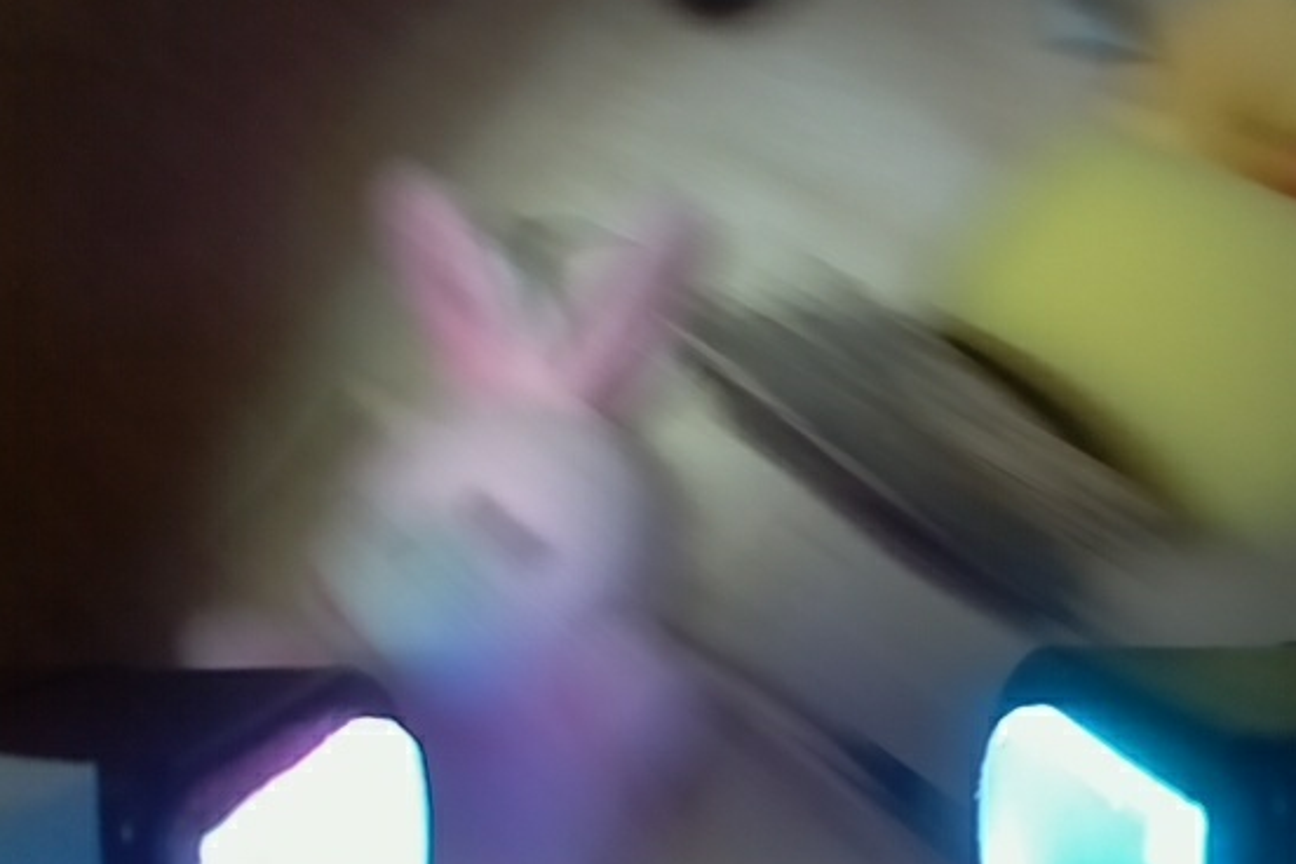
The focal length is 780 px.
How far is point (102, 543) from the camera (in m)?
0.107
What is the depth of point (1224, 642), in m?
0.100
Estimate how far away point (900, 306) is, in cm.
10.5
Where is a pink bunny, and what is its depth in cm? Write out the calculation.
Pixel: (496, 562)
Edge pixels: (315, 581), (663, 580)
Apparent span = sqrt((663 - 315)^2 + (581 - 580)^2) = 348 px
True span: about 5.2 cm
Depth = focal length * true span / apparent span = 780 * 5.2 / 348 = 11.7 cm
